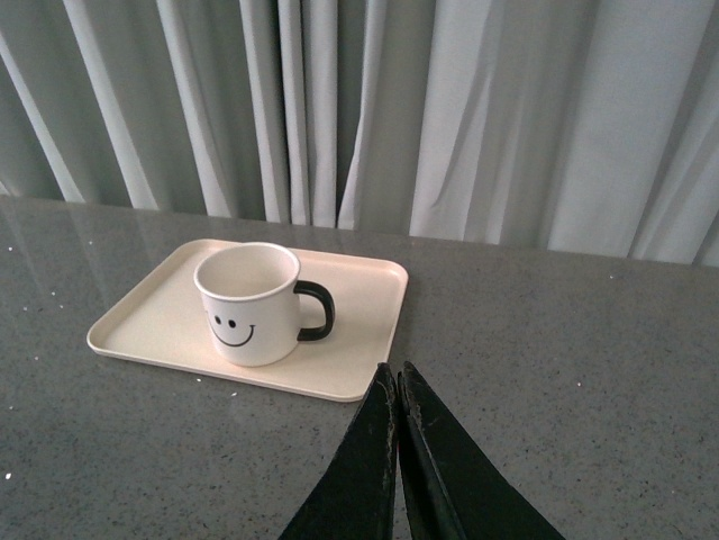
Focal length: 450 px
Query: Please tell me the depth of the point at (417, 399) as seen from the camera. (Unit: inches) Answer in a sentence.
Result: The distance between the lens and the point at (417, 399) is 3 in.
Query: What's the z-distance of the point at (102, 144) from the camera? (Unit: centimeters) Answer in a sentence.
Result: The point at (102, 144) appears at a camera distance of 71 cm.
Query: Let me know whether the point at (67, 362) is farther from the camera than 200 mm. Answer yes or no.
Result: Yes
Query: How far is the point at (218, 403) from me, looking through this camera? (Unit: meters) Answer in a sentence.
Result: Measured from the camera, the point at (218, 403) is 0.39 m away.
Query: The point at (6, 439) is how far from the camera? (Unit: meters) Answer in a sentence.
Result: In camera coordinates, the point at (6, 439) has a depth of 0.36 m.
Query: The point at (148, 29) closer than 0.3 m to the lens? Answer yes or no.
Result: No
